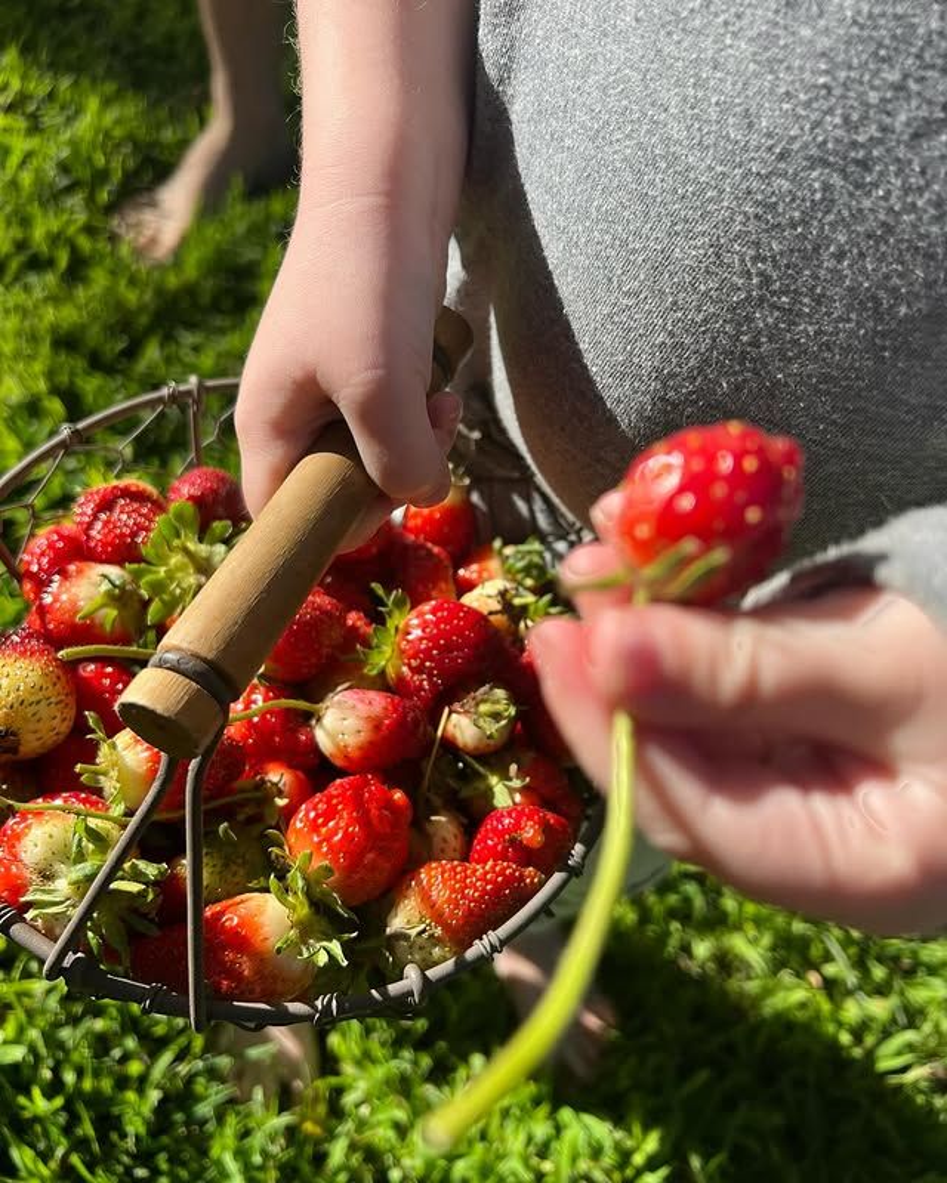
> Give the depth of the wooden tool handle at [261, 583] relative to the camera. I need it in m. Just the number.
0.318
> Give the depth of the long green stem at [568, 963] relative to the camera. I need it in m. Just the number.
0.220
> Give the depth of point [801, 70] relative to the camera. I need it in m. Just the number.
0.325
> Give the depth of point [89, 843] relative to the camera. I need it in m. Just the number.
0.385
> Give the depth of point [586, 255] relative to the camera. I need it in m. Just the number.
0.380
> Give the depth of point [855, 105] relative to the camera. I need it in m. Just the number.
0.322
